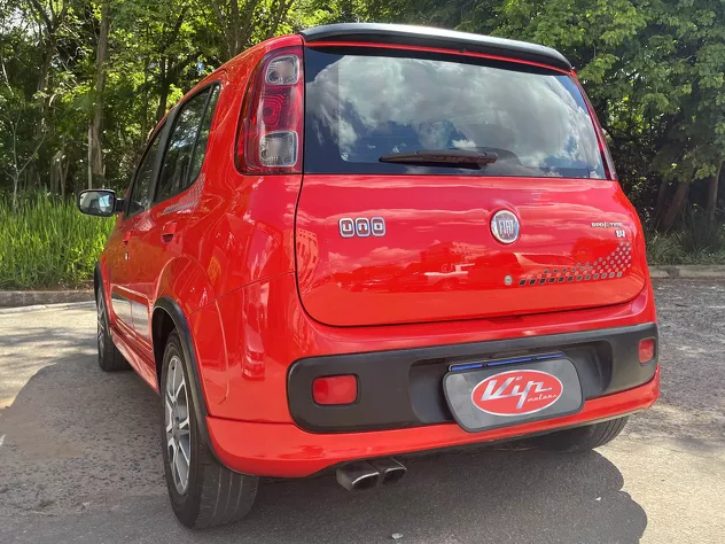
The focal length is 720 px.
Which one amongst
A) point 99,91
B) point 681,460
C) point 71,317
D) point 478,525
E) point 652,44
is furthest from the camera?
point 99,91

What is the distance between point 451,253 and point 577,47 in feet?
33.5

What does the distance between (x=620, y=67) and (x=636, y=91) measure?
1.46 feet

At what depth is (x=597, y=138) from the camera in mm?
3018

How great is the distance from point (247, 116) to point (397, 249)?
2.46ft

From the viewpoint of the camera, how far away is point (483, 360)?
7.97 ft

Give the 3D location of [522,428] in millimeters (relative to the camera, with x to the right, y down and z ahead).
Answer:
(553, 541, 2484)

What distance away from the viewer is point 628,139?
13925 mm

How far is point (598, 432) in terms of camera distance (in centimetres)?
330

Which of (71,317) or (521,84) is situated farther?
(71,317)

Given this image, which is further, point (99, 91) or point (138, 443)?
point (99, 91)

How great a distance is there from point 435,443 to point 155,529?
1.17 meters

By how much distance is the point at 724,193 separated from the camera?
15.1 meters

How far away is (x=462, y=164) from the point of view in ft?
8.35

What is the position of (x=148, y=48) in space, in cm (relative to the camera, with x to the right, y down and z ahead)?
(-505, -526, 1681)

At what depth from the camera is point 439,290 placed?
7.81 feet

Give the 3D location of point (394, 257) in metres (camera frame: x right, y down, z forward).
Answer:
(0.10, -0.05, 2.32)

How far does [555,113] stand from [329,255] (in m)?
1.24

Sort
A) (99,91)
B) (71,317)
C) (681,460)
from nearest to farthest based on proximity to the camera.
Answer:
(681,460) < (71,317) < (99,91)

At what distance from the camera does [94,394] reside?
4602 millimetres

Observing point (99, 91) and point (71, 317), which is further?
point (99, 91)

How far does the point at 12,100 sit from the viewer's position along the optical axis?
18774 mm

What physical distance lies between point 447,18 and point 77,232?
7017 millimetres
